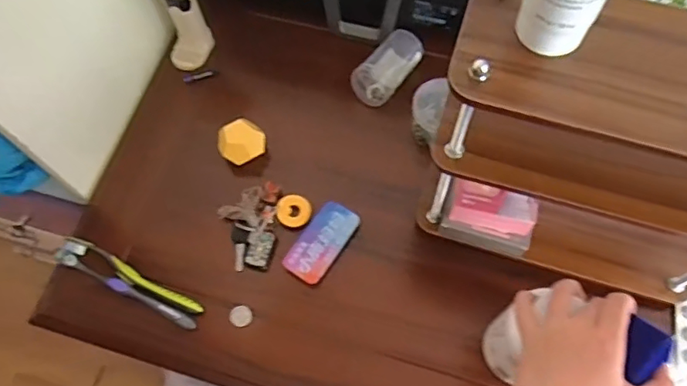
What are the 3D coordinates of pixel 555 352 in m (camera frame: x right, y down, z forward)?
(0.157, 0.118, 0.424)

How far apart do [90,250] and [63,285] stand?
0.047 meters

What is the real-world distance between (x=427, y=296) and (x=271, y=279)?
0.587 ft

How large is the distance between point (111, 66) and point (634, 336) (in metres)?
0.622

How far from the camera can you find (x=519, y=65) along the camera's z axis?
39.6cm

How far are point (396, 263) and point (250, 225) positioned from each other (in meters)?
0.172

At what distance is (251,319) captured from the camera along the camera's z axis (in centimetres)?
62.7

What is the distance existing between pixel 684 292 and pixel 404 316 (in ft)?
0.949

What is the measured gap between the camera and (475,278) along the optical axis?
0.656m

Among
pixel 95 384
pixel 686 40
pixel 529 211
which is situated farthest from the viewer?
pixel 95 384

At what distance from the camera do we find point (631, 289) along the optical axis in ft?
1.975

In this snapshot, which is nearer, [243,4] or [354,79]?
[354,79]

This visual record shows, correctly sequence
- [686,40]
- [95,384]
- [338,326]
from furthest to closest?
1. [95,384]
2. [338,326]
3. [686,40]

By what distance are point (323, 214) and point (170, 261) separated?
7.15 inches

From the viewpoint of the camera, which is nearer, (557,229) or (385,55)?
(557,229)

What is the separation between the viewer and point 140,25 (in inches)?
28.27

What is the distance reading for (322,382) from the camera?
608 millimetres

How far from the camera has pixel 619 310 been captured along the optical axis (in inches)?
17.12

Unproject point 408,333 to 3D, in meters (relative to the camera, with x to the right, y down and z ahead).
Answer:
(0.071, 0.154, 0.625)

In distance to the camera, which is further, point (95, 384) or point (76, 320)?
point (95, 384)

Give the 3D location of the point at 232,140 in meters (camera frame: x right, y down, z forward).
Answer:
(-0.127, -0.061, 0.658)

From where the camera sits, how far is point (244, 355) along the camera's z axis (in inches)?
24.16

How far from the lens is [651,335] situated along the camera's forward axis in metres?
0.435
